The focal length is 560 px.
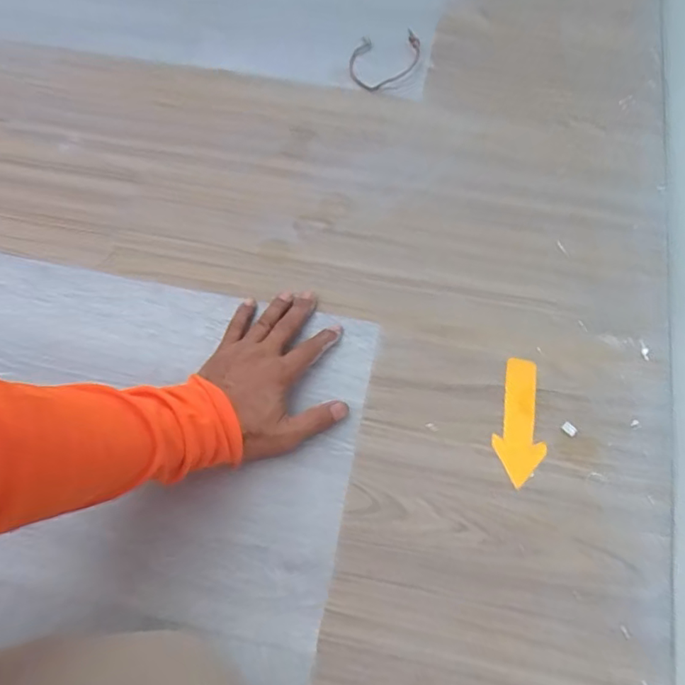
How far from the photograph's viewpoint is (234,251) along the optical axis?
23.93 inches

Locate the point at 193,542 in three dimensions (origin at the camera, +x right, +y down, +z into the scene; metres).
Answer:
(-0.132, 0.176, 0.497)

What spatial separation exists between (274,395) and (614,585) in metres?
0.333

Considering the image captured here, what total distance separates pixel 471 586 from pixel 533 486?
0.103m

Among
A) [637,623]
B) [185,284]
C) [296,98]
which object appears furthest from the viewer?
[296,98]

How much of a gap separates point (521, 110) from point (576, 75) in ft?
0.285

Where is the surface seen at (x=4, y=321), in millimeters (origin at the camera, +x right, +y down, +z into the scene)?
(-344, -22, 577)

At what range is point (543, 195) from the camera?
62.3cm

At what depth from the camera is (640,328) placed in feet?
1.832

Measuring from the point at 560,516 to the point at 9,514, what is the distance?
424mm

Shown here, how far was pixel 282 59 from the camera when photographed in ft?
2.738

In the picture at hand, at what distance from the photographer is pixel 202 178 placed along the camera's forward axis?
65.0cm

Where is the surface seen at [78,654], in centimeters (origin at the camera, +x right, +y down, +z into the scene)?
(-17.2, 20.3, 36.7)

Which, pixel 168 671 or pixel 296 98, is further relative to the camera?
pixel 296 98

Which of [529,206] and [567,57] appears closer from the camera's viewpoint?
[529,206]

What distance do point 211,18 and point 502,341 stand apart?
0.585 m

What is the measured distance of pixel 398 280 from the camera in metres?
0.597

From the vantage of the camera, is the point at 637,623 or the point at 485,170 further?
the point at 485,170

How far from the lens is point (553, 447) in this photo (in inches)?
20.34

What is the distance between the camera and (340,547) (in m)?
0.493

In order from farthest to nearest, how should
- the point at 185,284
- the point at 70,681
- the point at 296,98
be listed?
the point at 296,98 → the point at 185,284 → the point at 70,681

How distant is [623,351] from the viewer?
55.5 centimetres

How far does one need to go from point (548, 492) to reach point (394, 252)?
0.288 metres
